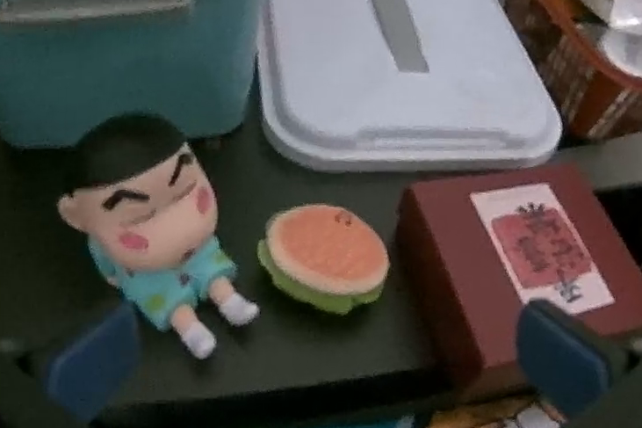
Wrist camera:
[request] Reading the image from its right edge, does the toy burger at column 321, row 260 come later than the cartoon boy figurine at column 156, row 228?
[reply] no
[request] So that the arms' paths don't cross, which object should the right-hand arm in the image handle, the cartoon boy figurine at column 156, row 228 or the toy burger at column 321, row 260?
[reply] the toy burger
